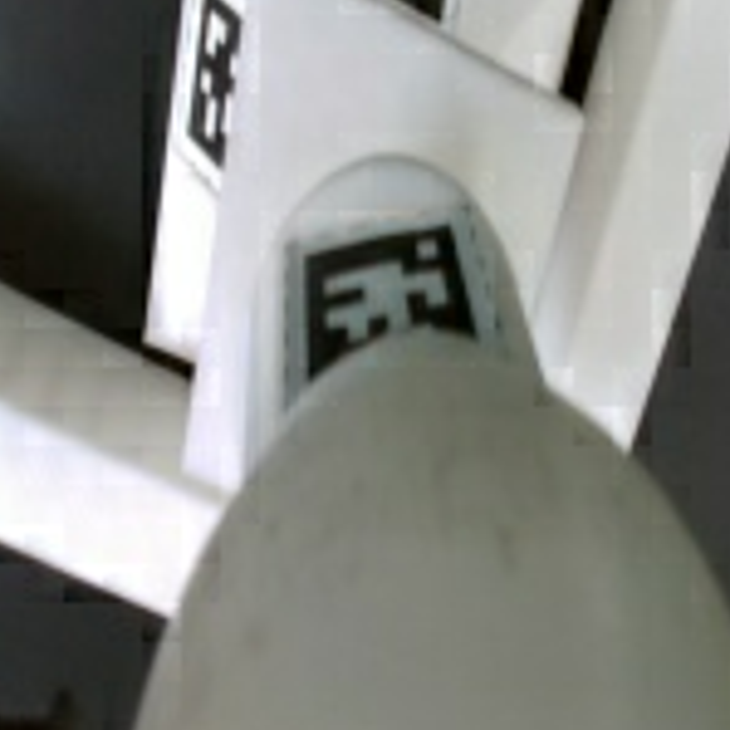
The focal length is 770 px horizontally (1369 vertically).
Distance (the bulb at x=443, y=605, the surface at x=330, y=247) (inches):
2.1
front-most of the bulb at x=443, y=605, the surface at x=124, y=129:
bulb at x=443, y=605
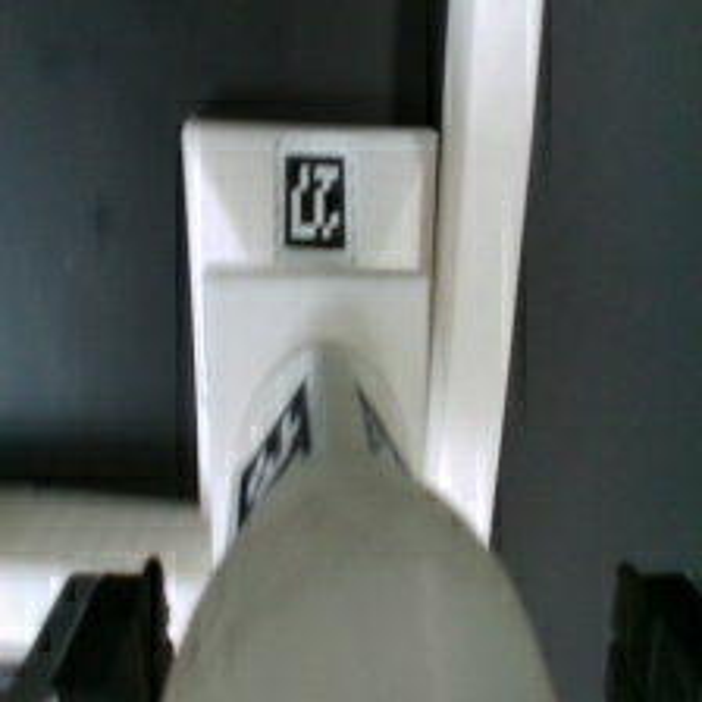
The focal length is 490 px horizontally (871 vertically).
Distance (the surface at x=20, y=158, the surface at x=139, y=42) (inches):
1.9
